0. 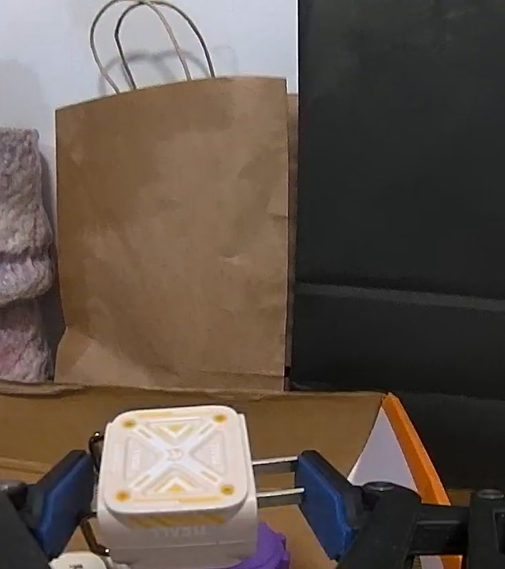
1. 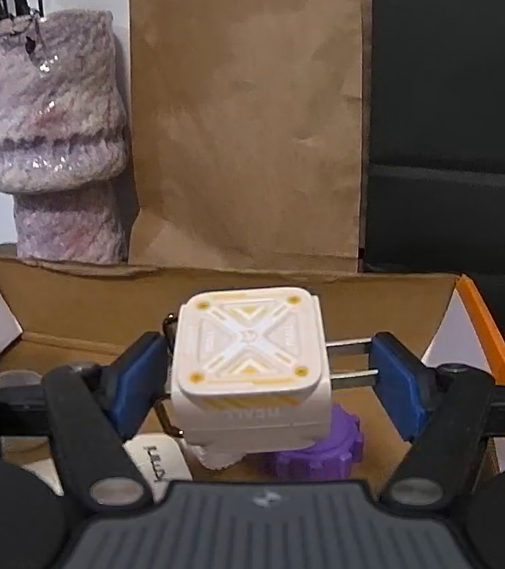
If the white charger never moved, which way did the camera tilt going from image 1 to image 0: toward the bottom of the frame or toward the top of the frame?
toward the top of the frame

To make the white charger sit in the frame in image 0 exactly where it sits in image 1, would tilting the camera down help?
yes

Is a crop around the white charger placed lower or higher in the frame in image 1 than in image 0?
higher

